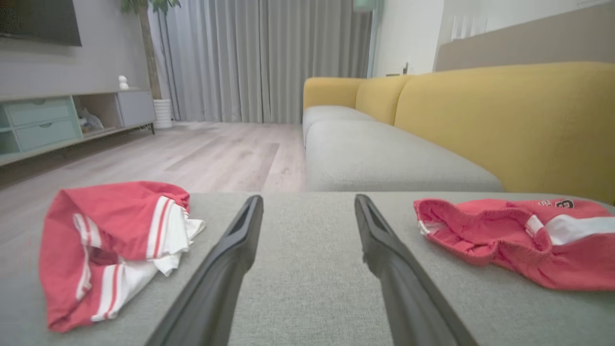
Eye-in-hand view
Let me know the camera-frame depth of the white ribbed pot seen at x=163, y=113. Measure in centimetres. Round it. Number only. 287
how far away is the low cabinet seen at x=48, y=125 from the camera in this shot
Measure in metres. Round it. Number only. 1.49
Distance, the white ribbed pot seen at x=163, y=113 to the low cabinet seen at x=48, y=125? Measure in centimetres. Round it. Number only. 147
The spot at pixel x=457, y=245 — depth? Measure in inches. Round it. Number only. 11
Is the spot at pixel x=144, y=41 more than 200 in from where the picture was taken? No
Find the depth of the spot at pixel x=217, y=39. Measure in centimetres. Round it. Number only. 328
